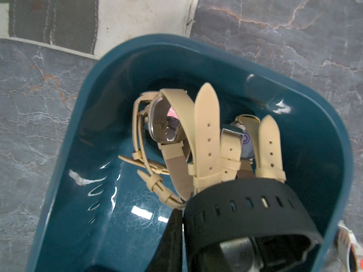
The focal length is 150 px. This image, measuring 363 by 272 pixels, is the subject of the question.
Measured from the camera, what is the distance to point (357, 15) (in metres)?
0.138

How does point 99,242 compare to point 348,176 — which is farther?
point 99,242

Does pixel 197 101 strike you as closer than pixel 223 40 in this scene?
Yes

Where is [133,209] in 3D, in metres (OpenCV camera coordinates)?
(-0.047, 0.069, 0.156)

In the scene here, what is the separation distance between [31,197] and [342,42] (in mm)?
342

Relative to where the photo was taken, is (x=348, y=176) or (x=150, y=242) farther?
(x=150, y=242)

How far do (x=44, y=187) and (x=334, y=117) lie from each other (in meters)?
0.247

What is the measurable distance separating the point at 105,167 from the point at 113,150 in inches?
0.59

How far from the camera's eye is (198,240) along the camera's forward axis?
64mm

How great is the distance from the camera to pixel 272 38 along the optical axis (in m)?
0.142

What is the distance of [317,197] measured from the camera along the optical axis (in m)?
0.099

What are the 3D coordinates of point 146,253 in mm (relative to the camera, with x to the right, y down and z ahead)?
(-35, 113, 161)

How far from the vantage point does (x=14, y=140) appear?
15.7 centimetres

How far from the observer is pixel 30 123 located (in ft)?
0.510

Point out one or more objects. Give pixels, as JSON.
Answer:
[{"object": "black watch", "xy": [237, 211]}]

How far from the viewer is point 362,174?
0.151 meters

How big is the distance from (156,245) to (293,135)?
6.32 inches

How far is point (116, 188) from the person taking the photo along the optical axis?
153 millimetres
